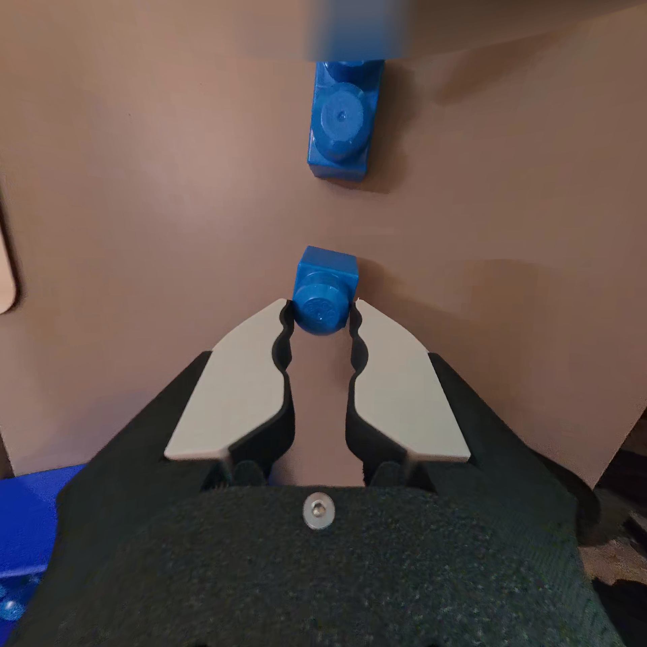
distance camera the surface at (428, 392)
A rough figure will do. -> Approx. 8 cm
distance from camera to the surface at (622, 467)? A rough figure will do. -> Approx. 24 cm
Is the distance from the camera to the surface at (18, 278) greater than the distance to the surface at (417, 85)? -> Yes
Distance of the surface at (131, 115) from the lens? A rough figure will do. -> Approx. 17 cm
If I'm looking through this camera, how far away is the surface at (49, 61)? A rough figure will do. -> Approx. 16 cm
What's the range from the camera to the surface at (461, 268)? A rough figure will do. -> Approx. 19 cm
In three-dimensional space, how far apart are the surface at (18, 278) and the surface at (417, 85)? A rough figure will do. -> Approx. 31 cm
